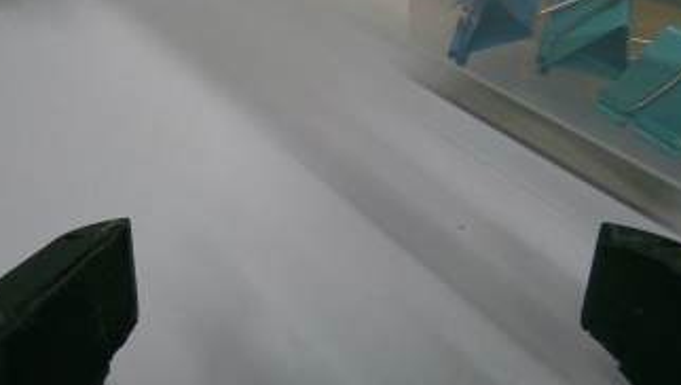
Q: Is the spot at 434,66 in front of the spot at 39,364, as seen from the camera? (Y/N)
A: N.
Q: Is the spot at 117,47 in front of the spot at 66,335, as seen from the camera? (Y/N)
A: N.
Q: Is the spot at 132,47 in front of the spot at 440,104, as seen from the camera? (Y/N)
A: N.
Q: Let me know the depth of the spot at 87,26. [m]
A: 0.242
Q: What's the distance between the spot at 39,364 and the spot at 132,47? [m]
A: 0.205
